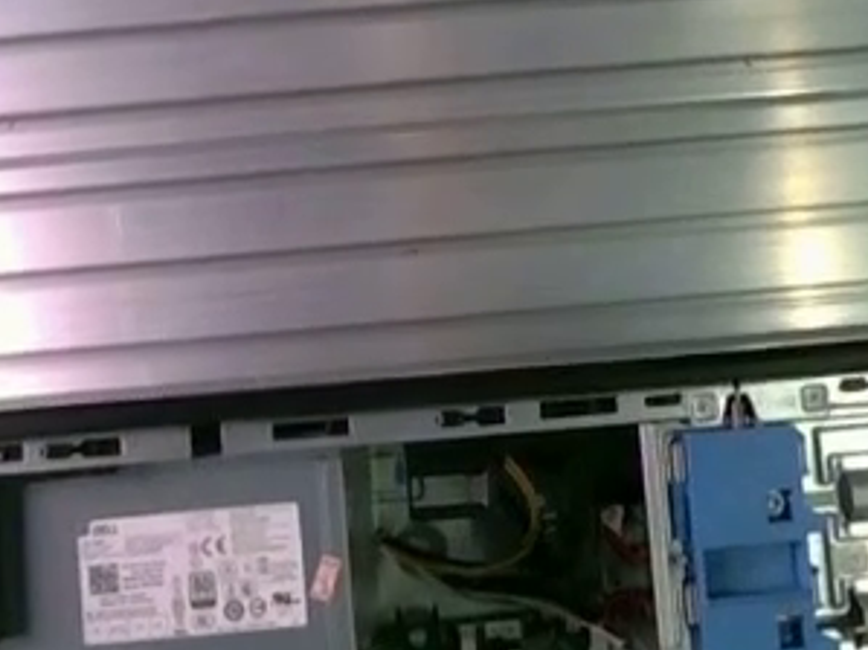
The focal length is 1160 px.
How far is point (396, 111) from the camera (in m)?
0.578
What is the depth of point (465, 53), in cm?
58.1
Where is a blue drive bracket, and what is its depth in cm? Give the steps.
Position in the image: (750, 523)
Edges: (689, 560), (809, 541)
Apparent span = sqrt((809 - 689)**2 + (560 - 541)**2) = 121 px
Actual span ~ 4.2 cm
Distance from the camera = focal length * actual span / apparent span = 1160 * 4.2 / 121 = 40.3 cm
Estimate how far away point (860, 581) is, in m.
0.400
